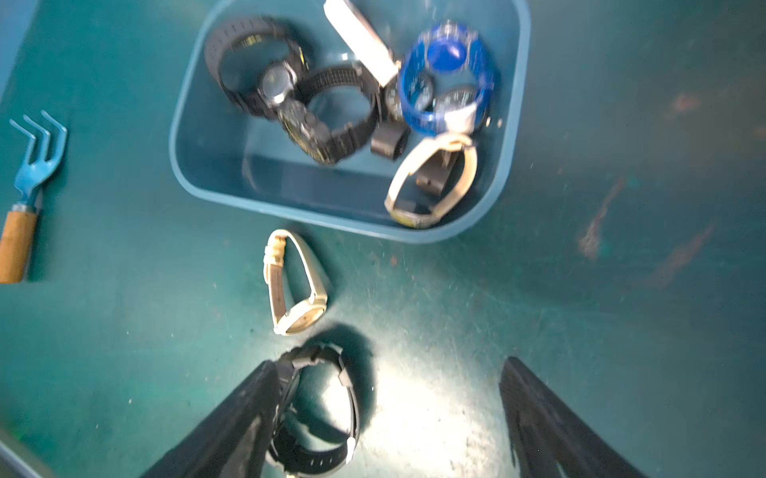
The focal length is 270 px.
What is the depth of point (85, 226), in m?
0.317
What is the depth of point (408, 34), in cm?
21.2
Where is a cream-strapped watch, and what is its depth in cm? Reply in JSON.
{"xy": [296, 319], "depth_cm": 19.6}
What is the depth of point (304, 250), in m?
0.224
